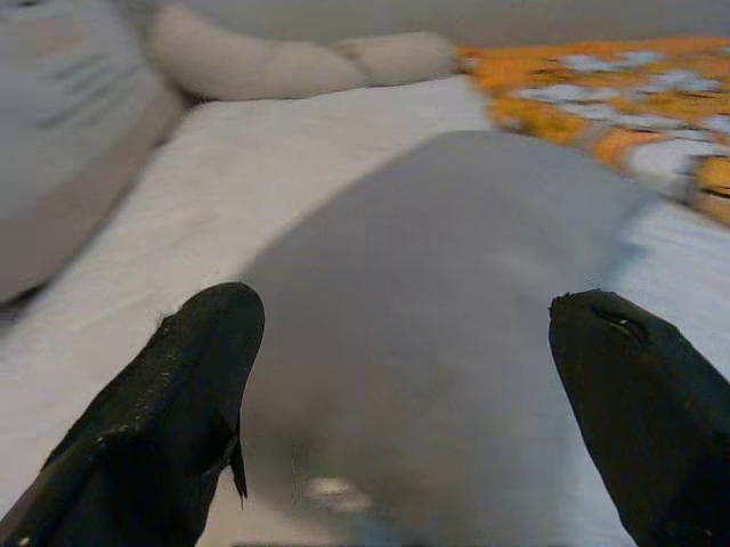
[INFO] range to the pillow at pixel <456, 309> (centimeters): 25
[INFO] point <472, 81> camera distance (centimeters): 109
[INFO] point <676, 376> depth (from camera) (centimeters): 7
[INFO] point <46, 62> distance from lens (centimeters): 61
